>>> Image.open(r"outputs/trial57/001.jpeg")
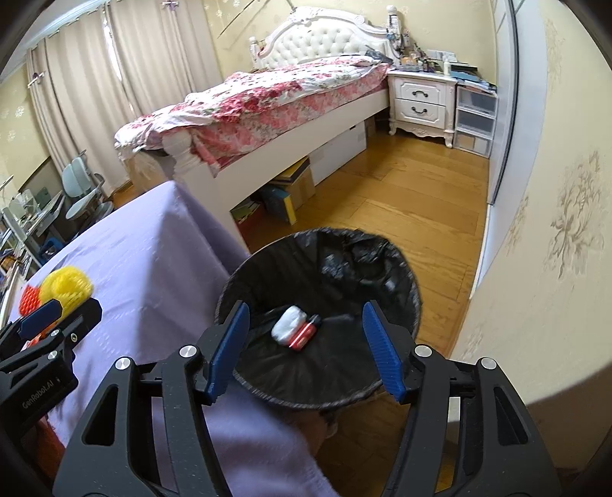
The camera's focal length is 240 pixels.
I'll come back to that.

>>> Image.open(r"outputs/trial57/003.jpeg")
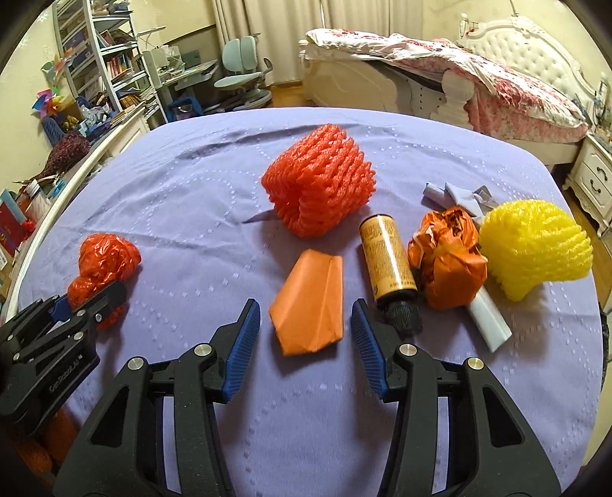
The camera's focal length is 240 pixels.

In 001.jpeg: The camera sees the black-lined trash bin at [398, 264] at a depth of 302 millimetres.
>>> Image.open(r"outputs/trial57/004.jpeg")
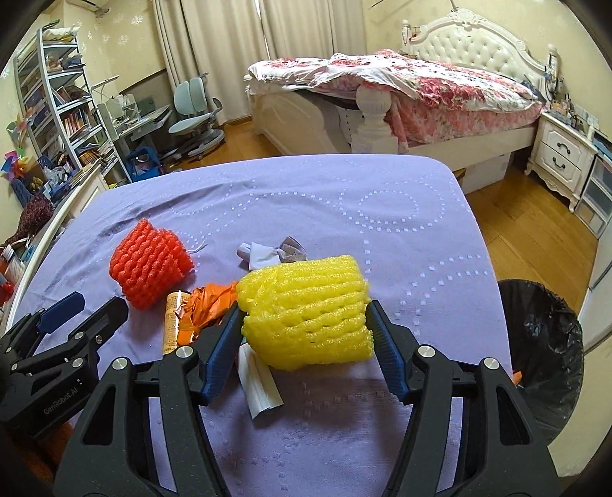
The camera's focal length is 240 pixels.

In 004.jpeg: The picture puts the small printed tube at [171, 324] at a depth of 133 millimetres.
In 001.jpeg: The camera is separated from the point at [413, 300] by 259 millimetres.
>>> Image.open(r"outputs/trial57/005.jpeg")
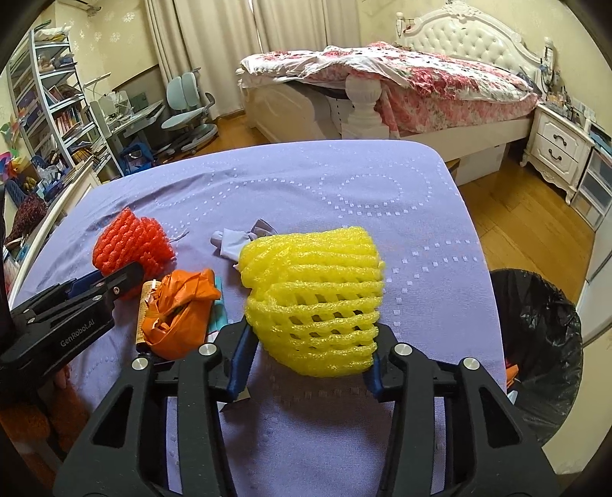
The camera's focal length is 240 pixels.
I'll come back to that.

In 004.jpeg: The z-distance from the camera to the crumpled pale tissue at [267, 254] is 164 millimetres.
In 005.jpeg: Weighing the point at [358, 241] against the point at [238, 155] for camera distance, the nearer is the point at [358, 241].
